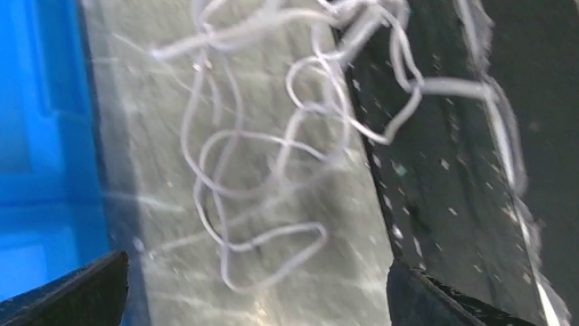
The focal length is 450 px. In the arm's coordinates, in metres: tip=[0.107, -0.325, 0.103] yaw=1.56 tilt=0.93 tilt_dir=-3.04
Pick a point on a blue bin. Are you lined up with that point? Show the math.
Blue bin: pixel (8, 216)
Going straight down, the gripper lands at: (288, 254)
Error right in the picture ≈ -0.103 m
Error up in the picture ≈ 0.017 m
Picture right, in the arm's axes = (cos(yaw), sin(yaw)) = (cos(1.56), sin(1.56)) = (0.011, 1.000)
Picture up, in the arm's axes = (-sin(yaw), cos(yaw)) = (-1.000, 0.011)
Move = error right * picture right + error up * picture up = -0.103 * (0.011, 1.000) + 0.017 * (-1.000, 0.011) = (-0.018, -0.103) m
Goal = tip + move = (0.107, -0.325) + (-0.018, -0.103) = (0.089, -0.428) m
Length of the move = sqrt((-0.018)^2 + (-0.103)^2) = 0.105 m
Lined up (within 0.02 m)? 0.105 >= 0.02, so no
